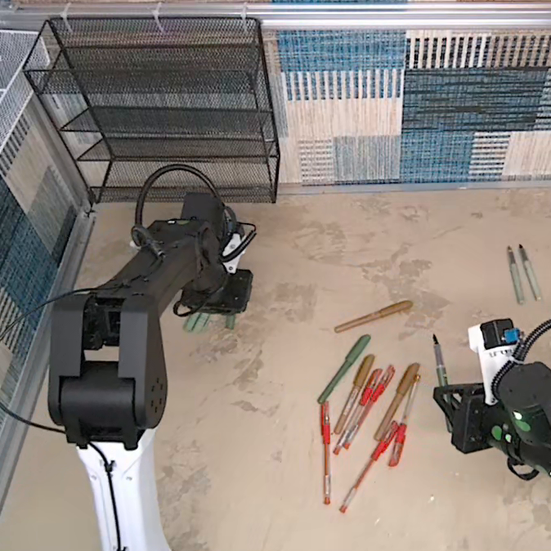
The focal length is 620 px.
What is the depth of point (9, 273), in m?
1.012
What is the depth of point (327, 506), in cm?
84.8
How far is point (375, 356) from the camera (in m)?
0.989
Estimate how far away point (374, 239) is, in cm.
115.3
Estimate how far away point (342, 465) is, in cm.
88.5
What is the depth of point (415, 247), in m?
1.132
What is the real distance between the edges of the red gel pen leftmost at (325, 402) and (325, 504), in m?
0.145
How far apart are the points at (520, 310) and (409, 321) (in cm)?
19.0
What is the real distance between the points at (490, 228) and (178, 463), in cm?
66.9
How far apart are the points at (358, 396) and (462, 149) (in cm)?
53.3
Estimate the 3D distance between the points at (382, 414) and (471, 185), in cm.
54.1
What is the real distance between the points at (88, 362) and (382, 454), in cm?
45.9
